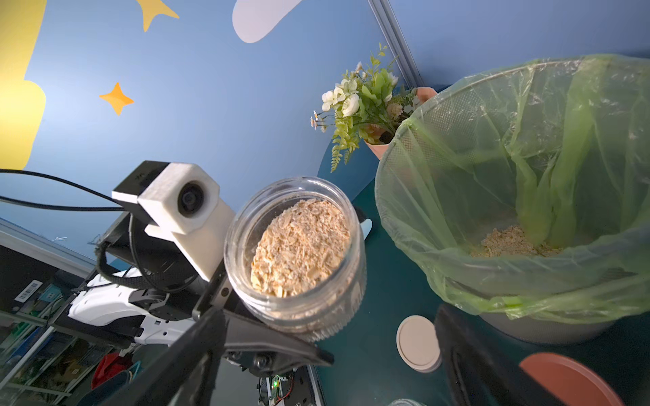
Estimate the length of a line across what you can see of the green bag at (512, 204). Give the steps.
Real size ≈ 27.4 cm
Opposite edges: (512, 67), (512, 320)
Size in the image = 320 - 67 = 253 px
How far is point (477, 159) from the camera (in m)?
0.368
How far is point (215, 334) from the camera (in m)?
0.088
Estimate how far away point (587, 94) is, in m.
0.235
